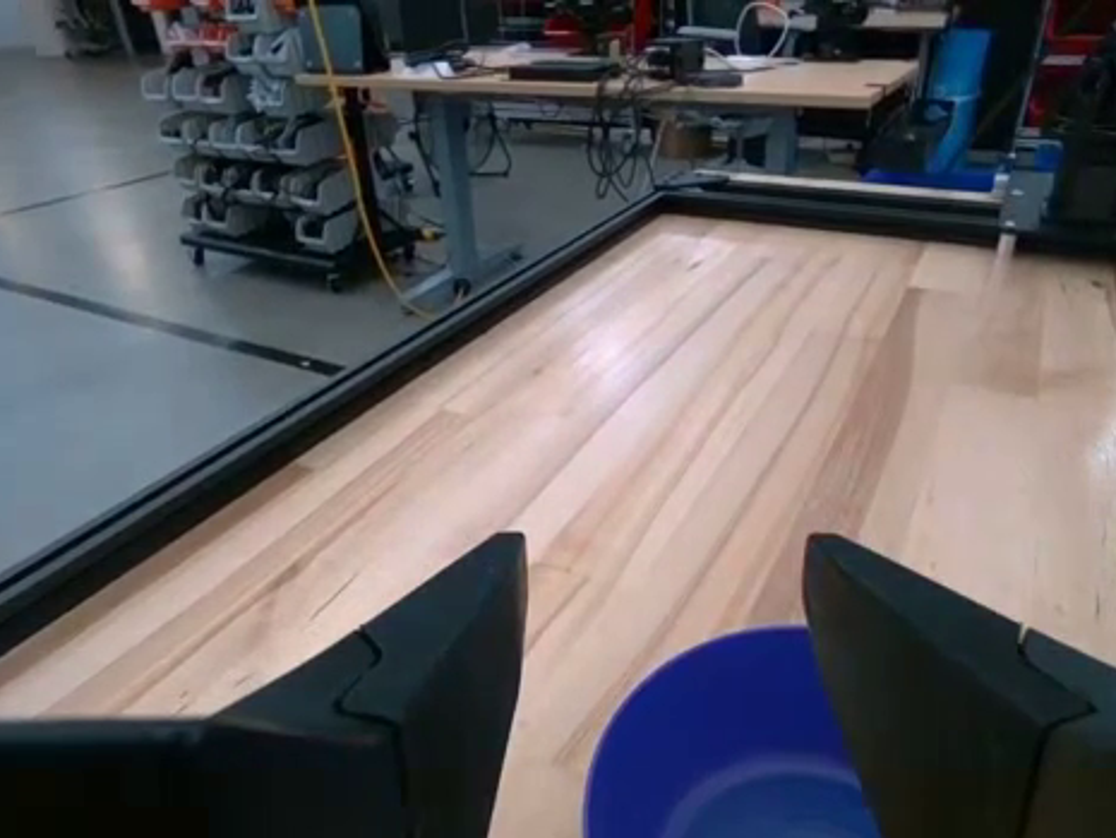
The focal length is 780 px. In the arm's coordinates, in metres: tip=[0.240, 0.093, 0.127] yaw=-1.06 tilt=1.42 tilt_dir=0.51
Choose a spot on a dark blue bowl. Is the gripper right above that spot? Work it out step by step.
Dark blue bowl: pixel (723, 781)
Going straight down, the gripper lands: below the picture
Offset right in the picture ~ 0.024 m
Offset up in the picture ~ 0.068 m
Picture right, in the arm's axes = (cos(yaw), sin(yaw)) = (cos(-1.06), sin(-1.06)) = (0.489, -0.872)
Picture up, in the arm's axes = (-sin(yaw), cos(yaw)) = (0.872, 0.489)
Move = offset right * picture right + offset up * picture up = 0.024 * (0.489, -0.872) + 0.068 * (0.872, 0.489) = (0.071, 0.012) m
Target = tip + move = (0.240, 0.093) + (0.071, 0.012) = (0.311, 0.105) m
Distance to move = sqrt(0.071**2 + 0.012**2) = 0.072 m
Lined up (within 0.02 m)? 0.072 >= 0.02, so no
